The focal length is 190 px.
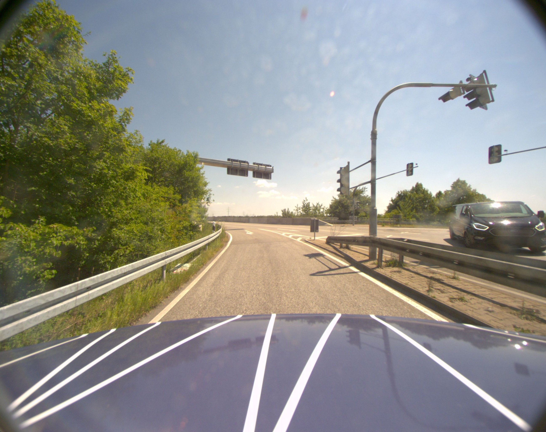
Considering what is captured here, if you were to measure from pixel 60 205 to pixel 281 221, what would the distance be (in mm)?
31154

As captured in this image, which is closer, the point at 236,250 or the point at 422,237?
the point at 236,250

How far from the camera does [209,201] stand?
16.4m

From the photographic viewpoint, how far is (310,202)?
3628 centimetres

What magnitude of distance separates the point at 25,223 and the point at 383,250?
6.98 meters

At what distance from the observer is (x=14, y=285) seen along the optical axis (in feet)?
7.38

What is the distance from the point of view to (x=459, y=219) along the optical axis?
8.79 meters

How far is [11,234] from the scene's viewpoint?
110 inches

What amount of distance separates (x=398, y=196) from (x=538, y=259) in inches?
1313

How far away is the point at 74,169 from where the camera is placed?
377cm

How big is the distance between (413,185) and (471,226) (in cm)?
3663

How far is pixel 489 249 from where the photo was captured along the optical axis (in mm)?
8197

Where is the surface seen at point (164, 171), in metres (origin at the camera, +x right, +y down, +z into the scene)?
(-7.22, -3.04, 12.60)

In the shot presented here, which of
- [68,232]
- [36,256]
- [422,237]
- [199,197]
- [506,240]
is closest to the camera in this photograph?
[36,256]

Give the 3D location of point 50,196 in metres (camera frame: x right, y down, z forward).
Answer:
(-3.79, -0.37, 3.25)

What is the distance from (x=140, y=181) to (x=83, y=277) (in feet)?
8.93

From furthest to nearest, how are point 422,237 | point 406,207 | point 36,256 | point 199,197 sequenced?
point 406,207, point 199,197, point 422,237, point 36,256

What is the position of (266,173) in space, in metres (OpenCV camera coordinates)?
(-1.03, -5.94, 25.78)

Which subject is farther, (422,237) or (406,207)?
(406,207)

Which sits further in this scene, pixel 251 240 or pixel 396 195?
pixel 396 195

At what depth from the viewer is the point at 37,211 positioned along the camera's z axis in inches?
143

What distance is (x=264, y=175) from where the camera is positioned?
25.7 metres

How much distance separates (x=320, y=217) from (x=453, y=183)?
76.3ft
